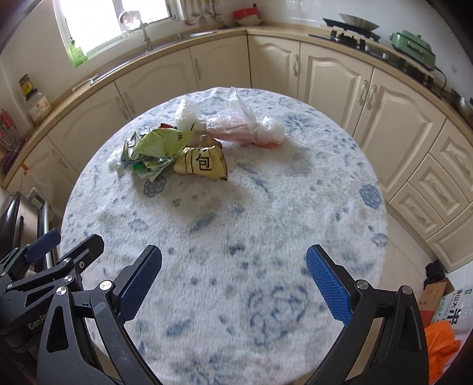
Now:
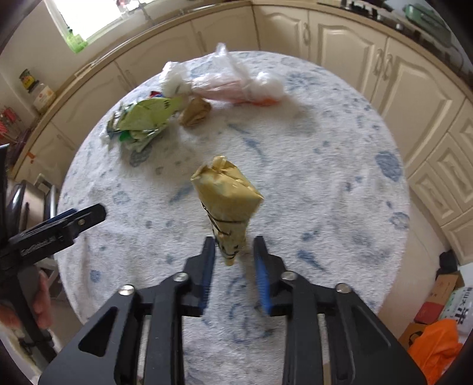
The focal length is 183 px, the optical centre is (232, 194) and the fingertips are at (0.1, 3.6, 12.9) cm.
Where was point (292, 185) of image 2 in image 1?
[294, 217]
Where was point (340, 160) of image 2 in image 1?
[331, 196]
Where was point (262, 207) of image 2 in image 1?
[271, 236]
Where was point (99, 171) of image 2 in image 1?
[110, 196]
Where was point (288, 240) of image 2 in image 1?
[293, 260]
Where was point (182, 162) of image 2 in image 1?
[198, 196]
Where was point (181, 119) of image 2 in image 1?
[192, 153]
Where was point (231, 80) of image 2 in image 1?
[240, 123]
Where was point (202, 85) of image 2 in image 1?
[215, 126]
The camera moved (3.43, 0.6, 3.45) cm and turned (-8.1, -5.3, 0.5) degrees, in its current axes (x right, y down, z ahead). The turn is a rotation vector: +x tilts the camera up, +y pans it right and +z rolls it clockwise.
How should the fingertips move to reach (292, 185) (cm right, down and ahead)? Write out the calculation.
Match in image 1: (294, 217)
Lens distortion: small
Without the rotation = (294, 217) rotated by (8.1, 5.3, -0.5) degrees = (313, 191)
Disparity in x = 313 - 292 = 21 px
Pixels from centre = 313 - 232 = 81 px
Depth = (focal length · move right - pixels from centre · move ahead) / disparity = (183 · 3.43 - 81 · 3.45) / 21 = (627.69 - 279.45) / 21 = 348.24 / 21 = 16.6 cm
Right of the camera ≈ 5.7 cm
Down from the camera ≈ -0.9 cm
From the fingertips = (right, down, depth) - fingertips = (5.7, -0.9, 16.6) - (0.1, 3.6, 12.9) = (5.6, -4.5, 3.7) cm
Between the fingers? no
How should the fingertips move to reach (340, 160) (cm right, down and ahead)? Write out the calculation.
Match in image 1: (331, 196)
Lens distortion: too large to triangulate
Estimated depth ≈ 15.8 cm
Right of the camera ≈ 10.8 cm
Down from the camera ≈ -3.4 cm
From the fingertips = (right, down, depth) - fingertips = (10.8, -3.4, 15.8) - (0.1, 3.6, 12.9) = (10.7, -7.0, 2.9) cm
Between the fingers? no
